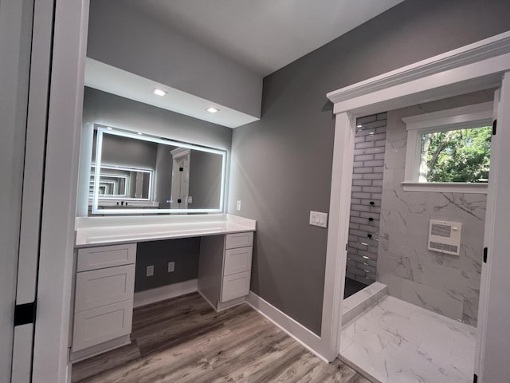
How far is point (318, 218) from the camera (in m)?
1.819
